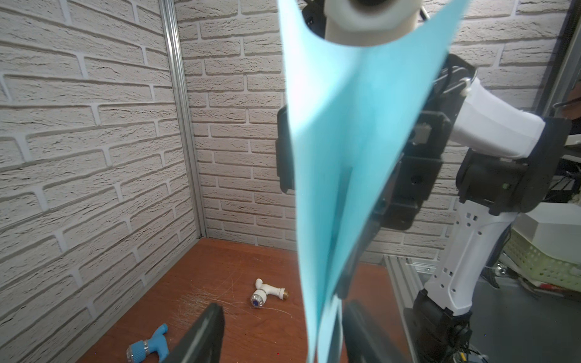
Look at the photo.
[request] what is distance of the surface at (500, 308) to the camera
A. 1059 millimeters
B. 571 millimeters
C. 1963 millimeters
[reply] B
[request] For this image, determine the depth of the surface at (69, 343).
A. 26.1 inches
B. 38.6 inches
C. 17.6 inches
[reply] C
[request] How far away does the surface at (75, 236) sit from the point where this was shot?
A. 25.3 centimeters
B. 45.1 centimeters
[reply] B
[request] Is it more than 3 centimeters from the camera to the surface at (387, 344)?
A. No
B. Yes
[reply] B
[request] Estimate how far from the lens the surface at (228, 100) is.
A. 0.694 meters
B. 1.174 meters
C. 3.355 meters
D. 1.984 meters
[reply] A
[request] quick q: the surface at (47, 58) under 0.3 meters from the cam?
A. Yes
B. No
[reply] B
